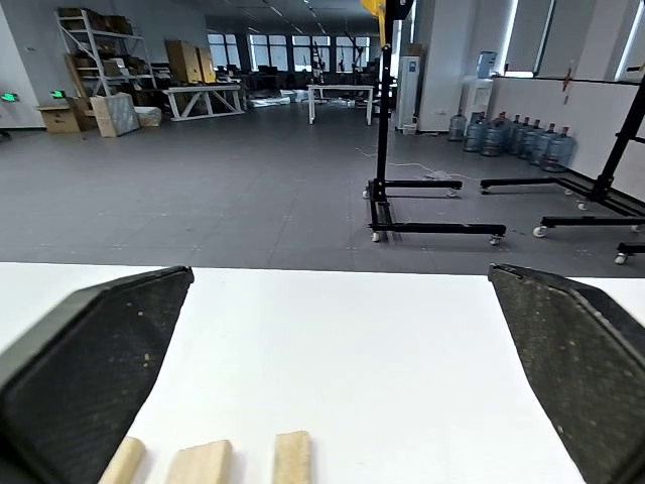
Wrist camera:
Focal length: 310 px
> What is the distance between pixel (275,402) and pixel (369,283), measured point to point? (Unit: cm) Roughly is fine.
About 19 cm
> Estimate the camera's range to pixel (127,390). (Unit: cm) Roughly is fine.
About 7 cm
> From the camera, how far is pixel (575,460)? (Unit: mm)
About 65 mm
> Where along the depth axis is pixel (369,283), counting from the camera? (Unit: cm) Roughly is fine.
About 40 cm
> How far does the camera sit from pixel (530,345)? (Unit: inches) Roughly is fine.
About 3 in
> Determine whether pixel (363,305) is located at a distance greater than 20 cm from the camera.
Yes
